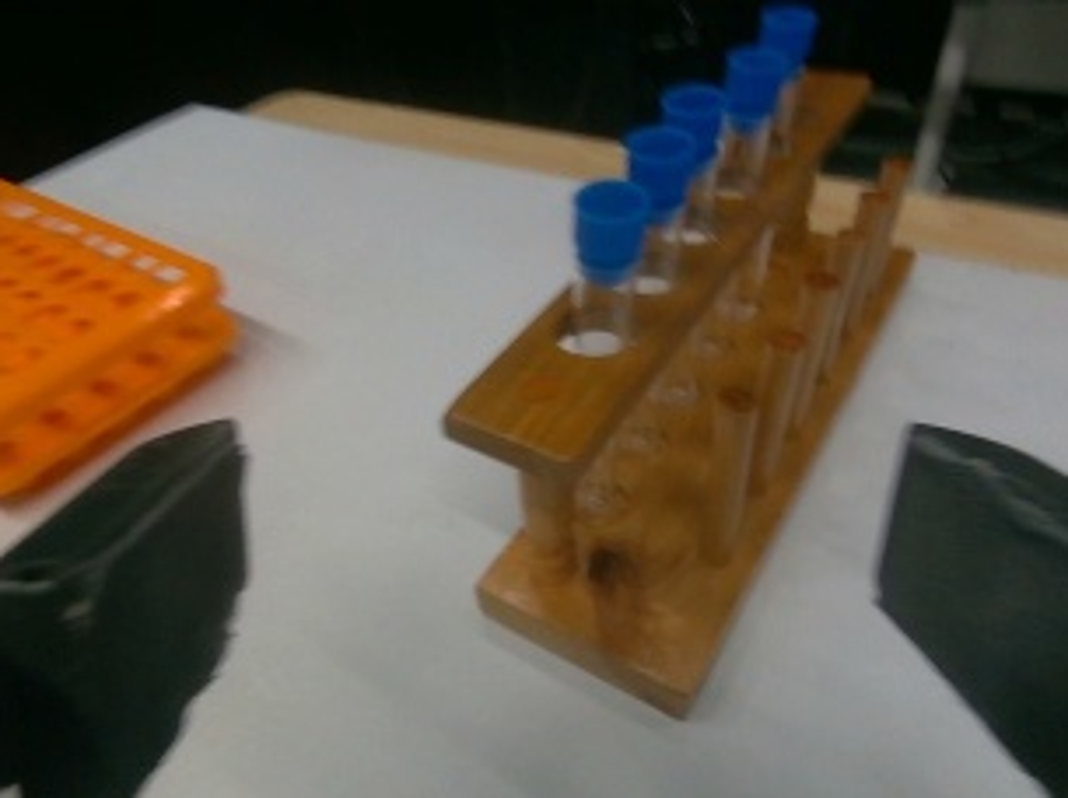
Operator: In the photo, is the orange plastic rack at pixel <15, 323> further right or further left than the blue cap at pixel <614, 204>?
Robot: Left.
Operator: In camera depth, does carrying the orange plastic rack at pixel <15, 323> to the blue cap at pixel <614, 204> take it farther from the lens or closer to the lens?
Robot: Closer.
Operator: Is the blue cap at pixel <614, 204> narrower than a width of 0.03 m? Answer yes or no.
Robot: Yes.
